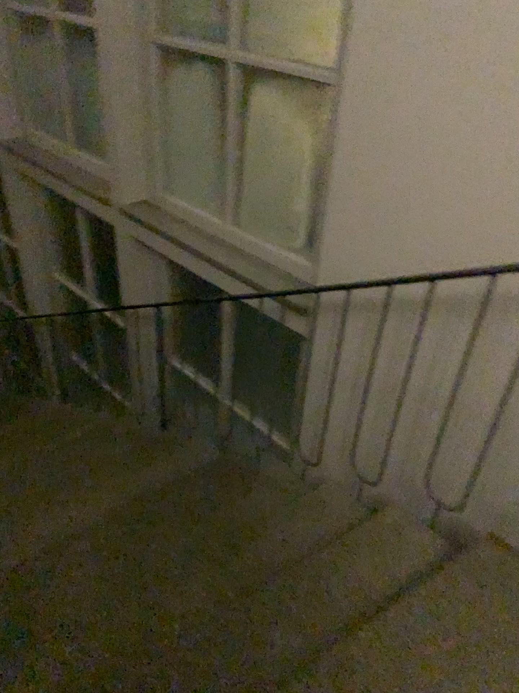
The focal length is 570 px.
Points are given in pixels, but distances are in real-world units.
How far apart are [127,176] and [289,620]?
265 centimetres

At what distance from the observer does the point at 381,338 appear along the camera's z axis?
7.50ft

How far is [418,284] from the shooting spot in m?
2.07

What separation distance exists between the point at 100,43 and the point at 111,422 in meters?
2.34

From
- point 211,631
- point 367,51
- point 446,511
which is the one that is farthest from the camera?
point 446,511

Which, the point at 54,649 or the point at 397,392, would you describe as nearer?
the point at 54,649

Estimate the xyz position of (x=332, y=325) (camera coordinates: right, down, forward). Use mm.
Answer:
(323, -62, 2500)

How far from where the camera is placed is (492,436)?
81.1 inches

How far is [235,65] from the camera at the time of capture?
8.80 ft

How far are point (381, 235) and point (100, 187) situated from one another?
2364 mm

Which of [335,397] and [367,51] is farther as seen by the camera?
[335,397]

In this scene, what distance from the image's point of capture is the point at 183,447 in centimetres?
325

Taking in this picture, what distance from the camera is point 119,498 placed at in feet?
8.65

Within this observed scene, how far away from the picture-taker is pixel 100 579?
6.57ft

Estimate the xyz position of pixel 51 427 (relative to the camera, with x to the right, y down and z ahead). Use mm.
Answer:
(-1503, 643, 4156)

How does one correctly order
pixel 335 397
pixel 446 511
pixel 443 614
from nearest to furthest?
pixel 443 614, pixel 446 511, pixel 335 397

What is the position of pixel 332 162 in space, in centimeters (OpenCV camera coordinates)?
(28, -66, 215)

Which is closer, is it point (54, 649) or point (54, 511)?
point (54, 649)

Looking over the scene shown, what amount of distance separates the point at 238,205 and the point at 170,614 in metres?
2.02

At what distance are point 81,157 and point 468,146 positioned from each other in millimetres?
2477

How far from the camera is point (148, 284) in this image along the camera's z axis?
3.75 metres

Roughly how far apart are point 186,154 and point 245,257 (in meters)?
0.67

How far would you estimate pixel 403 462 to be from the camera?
8.10 ft
